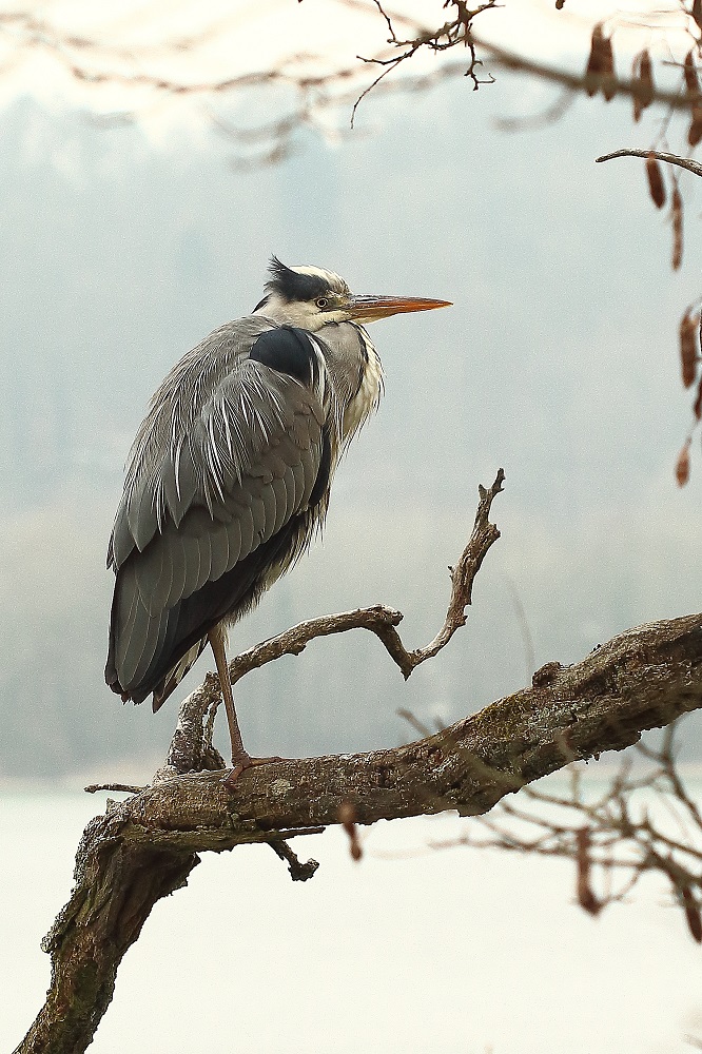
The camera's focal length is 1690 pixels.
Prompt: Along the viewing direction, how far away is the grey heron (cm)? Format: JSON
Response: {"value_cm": 189}

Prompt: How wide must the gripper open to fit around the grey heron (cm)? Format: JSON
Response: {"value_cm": 23}

